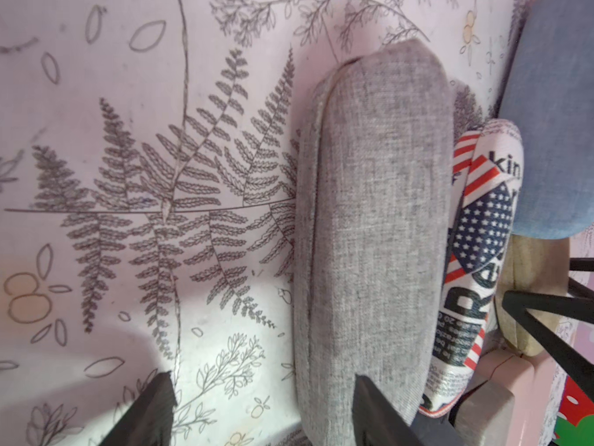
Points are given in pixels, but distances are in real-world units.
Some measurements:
Pixel (550,188) lies at a distance from pixel (515,103) of about 5.7 cm.
The distance between the lens and pixel (151,15) is 7.9 cm.
In the real scene, pixel (12,223) and pixel (304,10) are separated by 11.3 cm, point to point.
The camera sees pixel (195,247) at a depth of 9.9 cm.
The distance between the lens and pixel (315,196) is 10.8 cm.
Between pixel (515,103) and pixel (12,223), the greater distance from the camera belongs to pixel (515,103).
